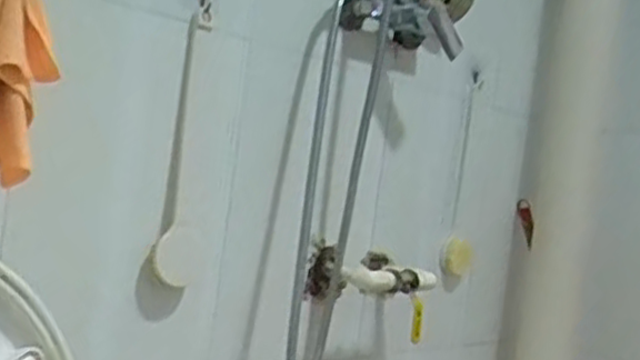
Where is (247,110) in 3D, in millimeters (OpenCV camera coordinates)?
(-95, -91, 1050)

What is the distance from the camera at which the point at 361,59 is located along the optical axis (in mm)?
1114

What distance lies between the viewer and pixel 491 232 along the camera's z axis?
139.3cm

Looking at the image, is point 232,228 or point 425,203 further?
point 425,203

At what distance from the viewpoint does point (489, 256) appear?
4.493ft

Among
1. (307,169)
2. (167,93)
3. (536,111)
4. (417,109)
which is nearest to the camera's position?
(167,93)

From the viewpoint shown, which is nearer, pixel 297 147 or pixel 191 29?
pixel 191 29

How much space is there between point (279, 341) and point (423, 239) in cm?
39.6

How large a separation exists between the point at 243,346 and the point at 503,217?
591 mm

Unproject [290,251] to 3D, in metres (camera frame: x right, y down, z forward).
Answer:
(-0.038, 0.092, 1.030)

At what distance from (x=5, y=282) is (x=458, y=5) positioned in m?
0.88

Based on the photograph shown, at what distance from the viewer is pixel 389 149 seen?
1265 mm

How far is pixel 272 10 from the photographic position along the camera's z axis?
1.06m

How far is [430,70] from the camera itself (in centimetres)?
128.1

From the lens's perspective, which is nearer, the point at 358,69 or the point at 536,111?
the point at 358,69

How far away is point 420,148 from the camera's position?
1336mm

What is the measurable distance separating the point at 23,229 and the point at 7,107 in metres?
0.13

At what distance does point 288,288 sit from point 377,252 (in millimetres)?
263

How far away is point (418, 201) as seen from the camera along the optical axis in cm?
134.3

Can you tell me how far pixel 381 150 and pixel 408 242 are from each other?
0.611ft

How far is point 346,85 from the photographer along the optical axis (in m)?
1.14

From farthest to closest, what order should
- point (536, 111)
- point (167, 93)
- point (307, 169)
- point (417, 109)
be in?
1. point (536, 111)
2. point (417, 109)
3. point (307, 169)
4. point (167, 93)

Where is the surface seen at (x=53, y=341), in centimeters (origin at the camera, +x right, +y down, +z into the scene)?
(-18.7, 11.3, 56.2)
